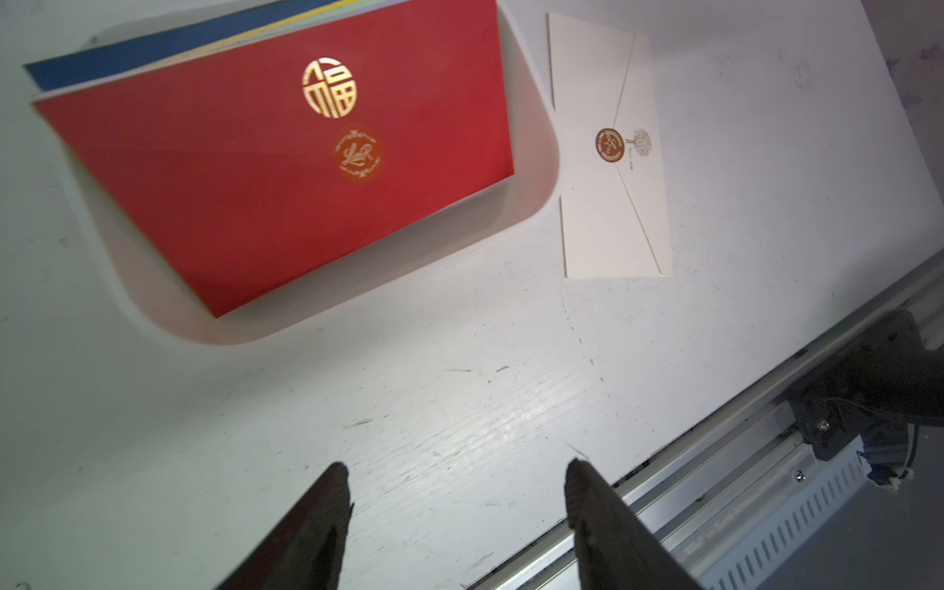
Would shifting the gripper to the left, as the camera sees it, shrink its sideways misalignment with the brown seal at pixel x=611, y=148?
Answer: no
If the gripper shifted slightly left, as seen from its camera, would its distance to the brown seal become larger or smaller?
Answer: larger
